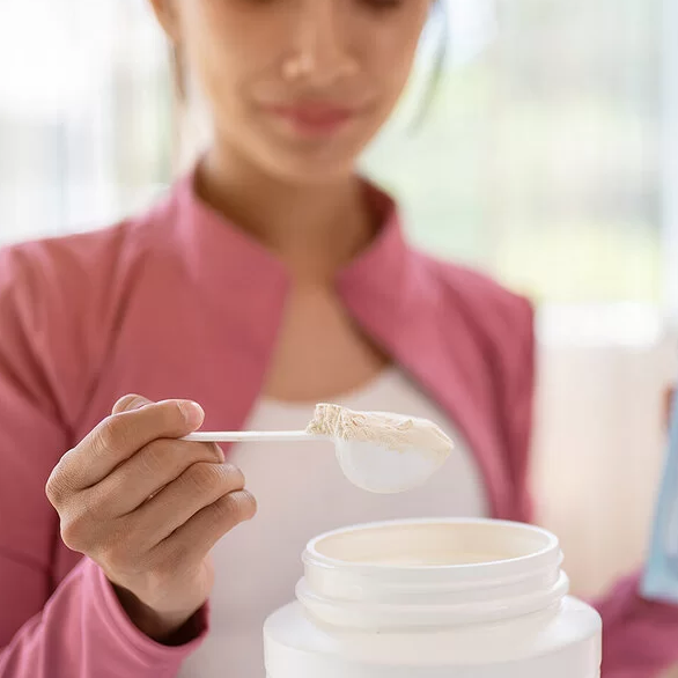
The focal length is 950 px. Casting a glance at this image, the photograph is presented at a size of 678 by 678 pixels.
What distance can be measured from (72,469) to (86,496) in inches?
0.5

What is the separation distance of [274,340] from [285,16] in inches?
7.8

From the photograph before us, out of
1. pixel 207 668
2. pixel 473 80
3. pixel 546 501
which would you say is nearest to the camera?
pixel 207 668

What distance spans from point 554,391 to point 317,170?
1.43m

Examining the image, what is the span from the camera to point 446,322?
2.36 ft

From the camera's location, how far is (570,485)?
1.88 metres

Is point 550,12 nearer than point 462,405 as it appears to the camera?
No

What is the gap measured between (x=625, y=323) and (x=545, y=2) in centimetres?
72

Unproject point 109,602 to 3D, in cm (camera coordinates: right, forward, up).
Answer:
(-10, 41, -11)

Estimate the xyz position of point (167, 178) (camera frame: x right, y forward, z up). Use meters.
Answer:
(-0.38, 2.11, 0.36)

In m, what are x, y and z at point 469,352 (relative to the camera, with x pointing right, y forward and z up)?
(0.10, 0.71, -0.01)

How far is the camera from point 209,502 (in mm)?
384

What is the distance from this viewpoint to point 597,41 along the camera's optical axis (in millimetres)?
2044

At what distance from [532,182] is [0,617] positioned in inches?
70.0

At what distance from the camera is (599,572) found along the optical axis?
1.67 m

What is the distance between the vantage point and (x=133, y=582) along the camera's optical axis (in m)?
0.40

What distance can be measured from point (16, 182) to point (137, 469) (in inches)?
70.6

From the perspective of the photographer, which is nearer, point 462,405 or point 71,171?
point 462,405

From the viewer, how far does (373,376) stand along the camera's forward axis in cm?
66

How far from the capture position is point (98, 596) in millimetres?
414

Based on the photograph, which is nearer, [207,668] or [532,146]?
[207,668]

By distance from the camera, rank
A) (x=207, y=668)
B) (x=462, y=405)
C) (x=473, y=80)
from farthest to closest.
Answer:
(x=473, y=80) > (x=462, y=405) > (x=207, y=668)

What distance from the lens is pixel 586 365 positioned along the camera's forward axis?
6.41ft
